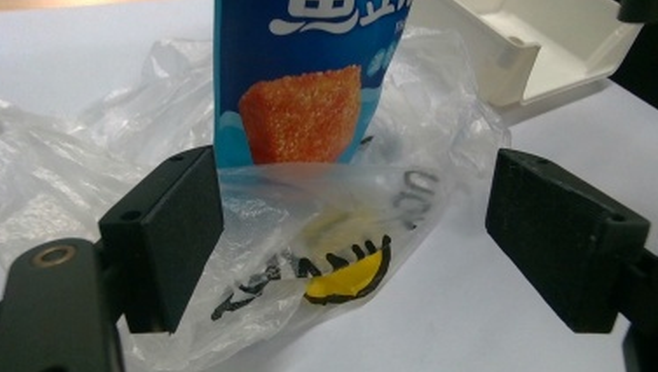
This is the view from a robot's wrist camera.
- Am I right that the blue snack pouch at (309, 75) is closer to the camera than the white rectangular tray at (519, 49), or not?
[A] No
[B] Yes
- [B] Yes
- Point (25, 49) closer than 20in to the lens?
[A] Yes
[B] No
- [A] Yes
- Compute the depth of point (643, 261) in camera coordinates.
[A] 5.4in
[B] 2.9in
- [B] 2.9in
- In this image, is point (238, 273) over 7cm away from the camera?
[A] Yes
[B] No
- [A] Yes
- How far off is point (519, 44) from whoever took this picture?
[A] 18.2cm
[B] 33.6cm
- [B] 33.6cm
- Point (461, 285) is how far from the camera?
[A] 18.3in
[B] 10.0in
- [B] 10.0in
